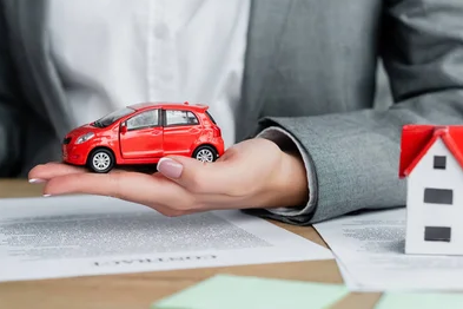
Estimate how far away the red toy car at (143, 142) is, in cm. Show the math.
Endpoints: (62, 145), (220, 129)
Actual size ~ 15.2 cm
Size in pixels = sqrt((220 - 62)**2 + (145 - 129)**2) = 159 px
Focal length ~ 780 px
Distance = focal length * actual size / size in pixels = 780 * 15.2 / 159 = 74.6 cm
